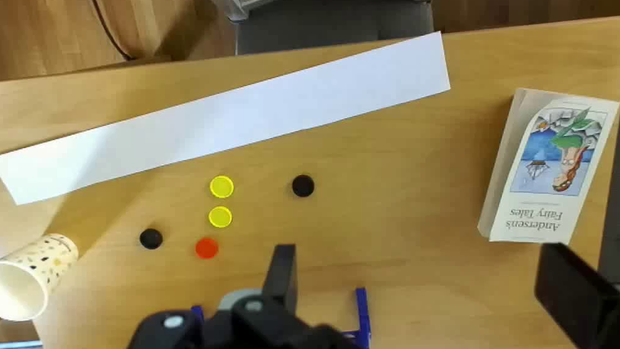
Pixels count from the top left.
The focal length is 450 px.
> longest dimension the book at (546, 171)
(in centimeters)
Approx. 20cm.
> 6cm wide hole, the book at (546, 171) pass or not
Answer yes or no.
No.
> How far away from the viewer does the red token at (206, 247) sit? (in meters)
Approx. 0.68m.
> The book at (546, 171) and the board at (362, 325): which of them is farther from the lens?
The board.
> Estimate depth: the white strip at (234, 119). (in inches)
Approx. 24in.
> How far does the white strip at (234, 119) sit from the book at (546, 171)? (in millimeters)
Approx. 412mm.
